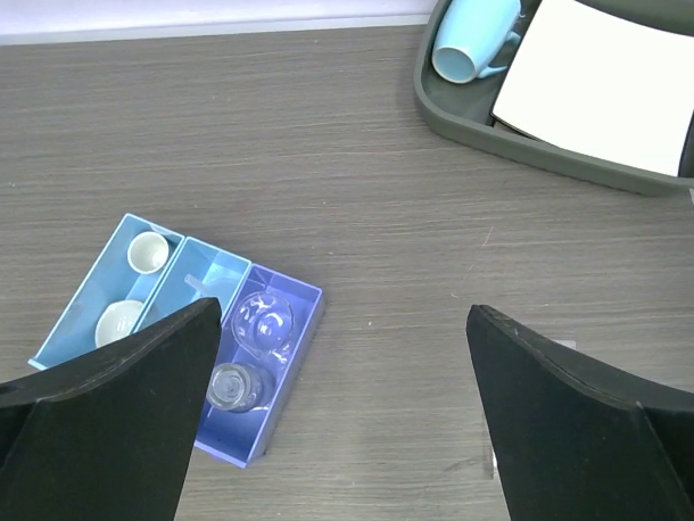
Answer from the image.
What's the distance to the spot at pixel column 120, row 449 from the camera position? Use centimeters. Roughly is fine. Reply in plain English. The spot at pixel column 120, row 449 is at a depth of 9 centimeters.
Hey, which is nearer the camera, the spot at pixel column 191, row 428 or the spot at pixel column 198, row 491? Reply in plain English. Out of the spot at pixel column 191, row 428 and the spot at pixel column 198, row 491, closest to the camera is the spot at pixel column 191, row 428.
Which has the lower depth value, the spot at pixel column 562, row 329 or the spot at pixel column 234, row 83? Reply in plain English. Of the spot at pixel column 562, row 329 and the spot at pixel column 234, row 83, the lower depth value goes to the spot at pixel column 562, row 329.
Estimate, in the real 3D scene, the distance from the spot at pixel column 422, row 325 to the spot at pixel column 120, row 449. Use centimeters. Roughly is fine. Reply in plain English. distance from the spot at pixel column 422, row 325 to the spot at pixel column 120, row 449 is roughly 41 centimeters
